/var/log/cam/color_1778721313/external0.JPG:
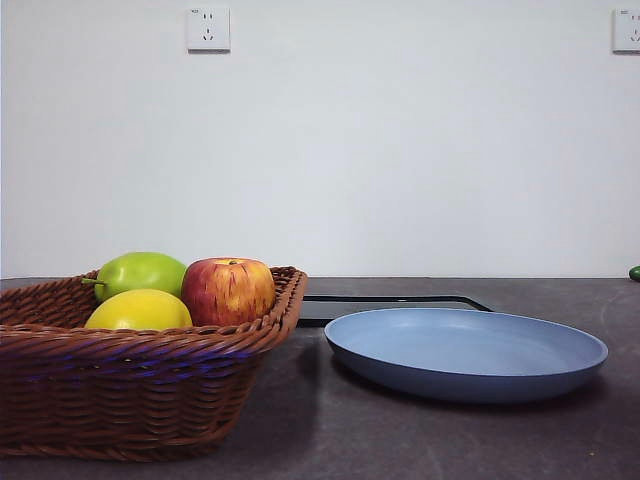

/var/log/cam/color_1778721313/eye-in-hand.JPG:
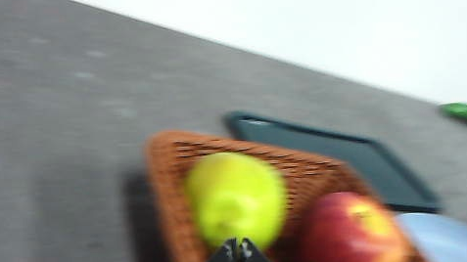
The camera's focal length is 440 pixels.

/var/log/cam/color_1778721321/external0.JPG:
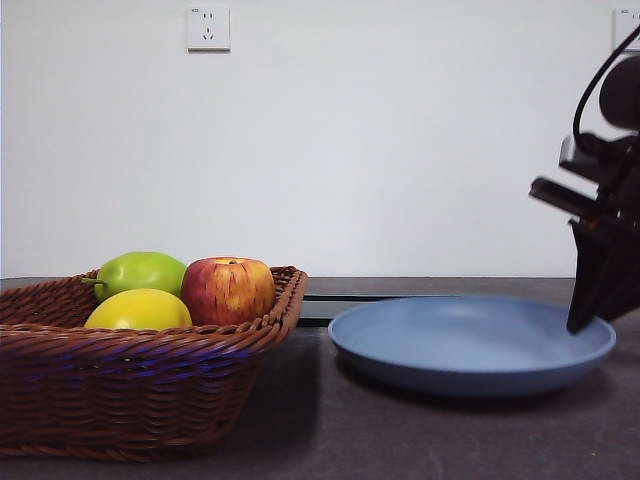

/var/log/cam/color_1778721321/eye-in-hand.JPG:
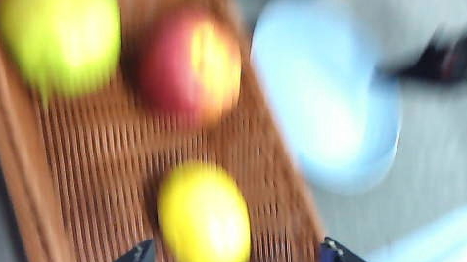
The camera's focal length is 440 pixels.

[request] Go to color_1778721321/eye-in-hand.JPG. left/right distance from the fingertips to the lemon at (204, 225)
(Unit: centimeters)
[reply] 2.2 centimeters left.
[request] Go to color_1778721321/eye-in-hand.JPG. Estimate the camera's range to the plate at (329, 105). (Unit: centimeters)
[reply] ~48.4 centimeters.
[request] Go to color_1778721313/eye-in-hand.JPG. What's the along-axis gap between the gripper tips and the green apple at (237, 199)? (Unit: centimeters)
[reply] ~12.5 centimeters.
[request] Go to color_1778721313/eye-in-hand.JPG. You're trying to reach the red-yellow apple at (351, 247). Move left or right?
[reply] Right.
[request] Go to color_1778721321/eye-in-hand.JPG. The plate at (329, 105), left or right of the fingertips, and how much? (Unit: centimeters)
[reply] 9.9 centimeters right.
